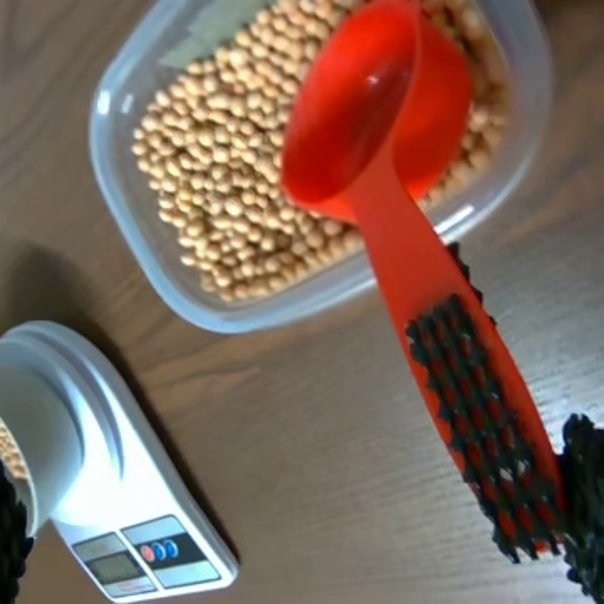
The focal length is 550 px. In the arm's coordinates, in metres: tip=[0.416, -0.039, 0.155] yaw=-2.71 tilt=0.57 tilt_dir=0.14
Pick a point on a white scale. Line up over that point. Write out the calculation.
White scale: pixel (146, 544)
Spot straight below the gripper: (475, 292)
Gap right in the picture ≈ -0.196 m
Gap up in the picture ≈ -0.207 m
Picture right, in the arm's axes = (cos(yaw), sin(yaw)) = (cos(-2.71), sin(-2.71)) = (-0.908, -0.418)
Picture up, in the arm's axes = (-sin(yaw), cos(yaw)) = (0.418, -0.908)
Move = gap right * picture right + gap up * picture up = -0.196 * (-0.908, -0.418) + (-0.207) * (0.418, -0.908) = (0.091, 0.270) m
Target = tip + move = (0.416, -0.039) + (0.091, 0.270) = (0.507, 0.231) m
Length of the move = sqrt(0.091^2 + 0.270^2) = 0.285 m
Lined up already (within 0.02 m)? 0.285 >= 0.02, so no
